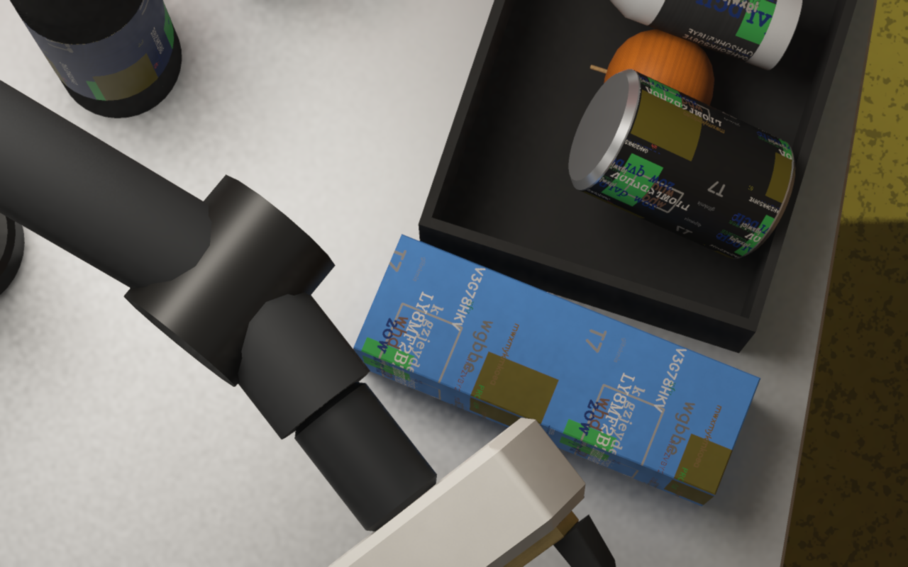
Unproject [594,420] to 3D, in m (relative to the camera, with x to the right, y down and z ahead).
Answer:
(0.078, 0.077, 1.216)

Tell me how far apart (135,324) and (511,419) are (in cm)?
23.6

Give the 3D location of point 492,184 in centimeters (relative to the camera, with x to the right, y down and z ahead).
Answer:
(2.3, -6.0, 131.1)

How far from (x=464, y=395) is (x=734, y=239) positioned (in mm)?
176

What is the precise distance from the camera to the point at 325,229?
1.309 meters

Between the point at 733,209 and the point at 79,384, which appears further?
the point at 79,384

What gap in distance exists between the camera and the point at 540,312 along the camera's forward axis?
1228 millimetres

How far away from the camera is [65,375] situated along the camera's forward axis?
1292 mm

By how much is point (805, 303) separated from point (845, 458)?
3.138 ft

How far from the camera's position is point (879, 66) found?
2.302 m

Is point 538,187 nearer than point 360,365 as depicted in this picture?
No

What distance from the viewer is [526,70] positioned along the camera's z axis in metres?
1.325

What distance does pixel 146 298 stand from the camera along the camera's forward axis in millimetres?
937

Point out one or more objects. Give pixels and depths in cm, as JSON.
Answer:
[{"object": "box", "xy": [555, 370], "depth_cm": 122.2}]

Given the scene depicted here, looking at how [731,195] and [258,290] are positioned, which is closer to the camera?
[258,290]

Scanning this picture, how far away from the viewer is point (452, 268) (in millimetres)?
1233

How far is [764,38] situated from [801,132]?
0.065 metres

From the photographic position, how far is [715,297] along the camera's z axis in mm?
1297
